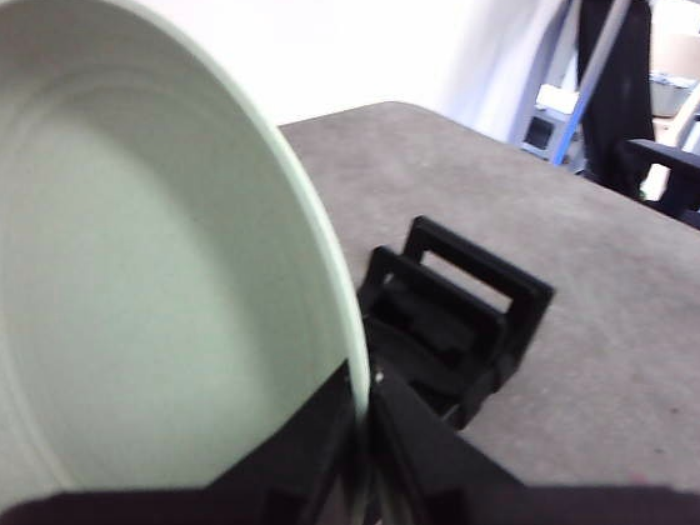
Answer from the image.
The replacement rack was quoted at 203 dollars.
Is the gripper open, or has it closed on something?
Closed on something

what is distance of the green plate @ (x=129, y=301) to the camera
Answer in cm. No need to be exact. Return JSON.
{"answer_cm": 17}

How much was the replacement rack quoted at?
It was quoted at 203 dollars.

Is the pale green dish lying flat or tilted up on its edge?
The pale green dish is tilted up on its edge.

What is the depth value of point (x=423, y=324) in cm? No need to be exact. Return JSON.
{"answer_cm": 42}

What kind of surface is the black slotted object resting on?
A grey tabletop

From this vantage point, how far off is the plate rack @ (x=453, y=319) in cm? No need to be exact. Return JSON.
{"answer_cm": 39}

